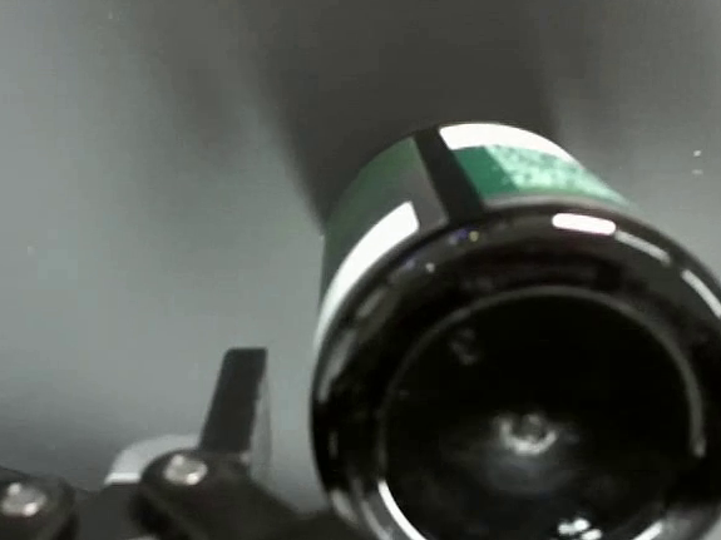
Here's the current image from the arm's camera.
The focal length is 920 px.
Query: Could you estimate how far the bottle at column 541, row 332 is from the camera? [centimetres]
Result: Around 14.0 centimetres.
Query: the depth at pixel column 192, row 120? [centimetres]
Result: About 23.1 centimetres from the camera.
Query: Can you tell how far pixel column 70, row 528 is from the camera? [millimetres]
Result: 107 millimetres.
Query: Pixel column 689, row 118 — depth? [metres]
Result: Its depth is about 0.231 metres.
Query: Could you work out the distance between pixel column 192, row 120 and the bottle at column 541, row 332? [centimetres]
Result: About 12.3 centimetres, straight-line.
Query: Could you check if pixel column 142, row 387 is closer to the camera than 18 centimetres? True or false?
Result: false
